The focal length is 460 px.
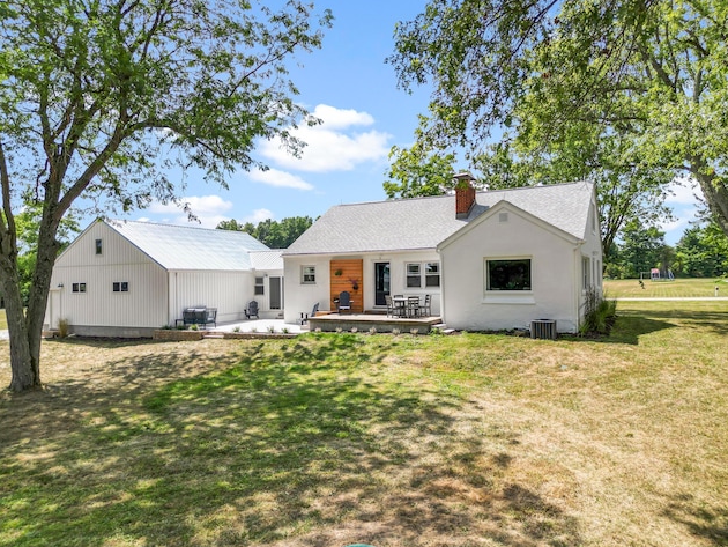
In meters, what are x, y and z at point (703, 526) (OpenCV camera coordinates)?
(3.20, 2.39, 4.39)

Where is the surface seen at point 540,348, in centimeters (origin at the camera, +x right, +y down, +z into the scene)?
(477, 203, 1256)

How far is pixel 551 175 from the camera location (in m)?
26.5

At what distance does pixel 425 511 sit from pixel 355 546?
6.60ft

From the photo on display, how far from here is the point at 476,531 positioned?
13.4 feet

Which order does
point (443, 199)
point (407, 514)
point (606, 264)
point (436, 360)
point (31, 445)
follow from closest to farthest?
point (407, 514), point (31, 445), point (436, 360), point (443, 199), point (606, 264)

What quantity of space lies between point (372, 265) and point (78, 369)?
35.0 feet

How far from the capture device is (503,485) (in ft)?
16.9

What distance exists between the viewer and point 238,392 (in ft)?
33.0

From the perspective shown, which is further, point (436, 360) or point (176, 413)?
point (436, 360)

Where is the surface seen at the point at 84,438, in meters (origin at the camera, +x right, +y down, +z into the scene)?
(-4.33, 2.56, 7.18)

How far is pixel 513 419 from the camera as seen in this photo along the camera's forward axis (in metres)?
7.69

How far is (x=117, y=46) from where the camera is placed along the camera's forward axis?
910cm

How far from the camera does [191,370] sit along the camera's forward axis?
12.9 metres

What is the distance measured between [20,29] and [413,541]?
36.7ft

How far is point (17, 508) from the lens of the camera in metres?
4.80

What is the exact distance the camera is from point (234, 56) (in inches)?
492

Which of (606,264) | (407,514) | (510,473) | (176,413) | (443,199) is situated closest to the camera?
(407,514)

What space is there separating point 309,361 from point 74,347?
11679 mm

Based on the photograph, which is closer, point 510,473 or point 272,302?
point 510,473

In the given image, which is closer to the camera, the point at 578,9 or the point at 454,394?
the point at 578,9

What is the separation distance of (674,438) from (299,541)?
5770 mm

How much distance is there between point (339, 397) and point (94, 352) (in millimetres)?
12605
